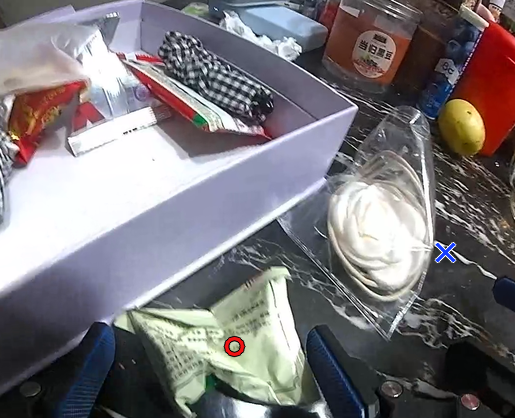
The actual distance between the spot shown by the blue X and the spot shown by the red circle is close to 6.5 inches.
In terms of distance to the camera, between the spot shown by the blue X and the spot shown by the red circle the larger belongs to the spot shown by the blue X.
